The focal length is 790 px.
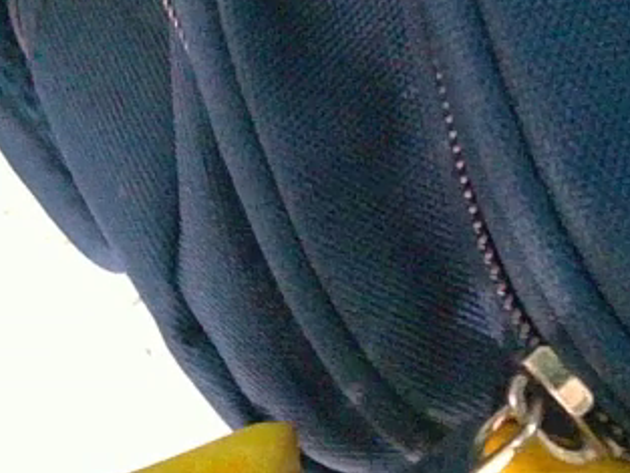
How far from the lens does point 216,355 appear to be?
0.122 metres

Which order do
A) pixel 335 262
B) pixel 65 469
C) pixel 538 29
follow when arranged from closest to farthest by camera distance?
pixel 538 29
pixel 335 262
pixel 65 469

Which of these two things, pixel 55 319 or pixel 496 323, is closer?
pixel 496 323

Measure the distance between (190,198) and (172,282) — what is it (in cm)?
1.7

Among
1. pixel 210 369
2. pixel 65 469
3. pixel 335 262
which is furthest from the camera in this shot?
pixel 65 469

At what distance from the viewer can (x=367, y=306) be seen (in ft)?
0.305

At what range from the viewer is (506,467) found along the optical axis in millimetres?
79

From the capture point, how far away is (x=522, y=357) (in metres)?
0.082

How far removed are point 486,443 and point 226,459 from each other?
0.087 ft

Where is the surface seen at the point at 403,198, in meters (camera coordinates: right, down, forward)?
(0.010, -0.004, 0.087)

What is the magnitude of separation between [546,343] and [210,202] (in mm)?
48

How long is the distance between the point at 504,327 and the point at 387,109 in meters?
0.027

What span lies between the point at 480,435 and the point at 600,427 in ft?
0.040

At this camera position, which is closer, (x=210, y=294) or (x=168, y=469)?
(x=168, y=469)

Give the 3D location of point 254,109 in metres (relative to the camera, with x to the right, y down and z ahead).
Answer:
(-0.007, -0.015, 0.091)

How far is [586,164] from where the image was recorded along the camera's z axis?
6.9cm

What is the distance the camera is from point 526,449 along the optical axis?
3.16 inches

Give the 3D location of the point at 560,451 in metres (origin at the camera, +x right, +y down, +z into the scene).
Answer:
(0.024, 0.021, 0.078)

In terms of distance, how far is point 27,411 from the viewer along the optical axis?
0.199 m

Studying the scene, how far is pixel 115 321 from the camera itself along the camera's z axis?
0.196 metres

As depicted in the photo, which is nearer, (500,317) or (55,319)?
(500,317)

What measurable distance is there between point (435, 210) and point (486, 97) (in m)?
0.017

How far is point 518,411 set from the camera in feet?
0.263
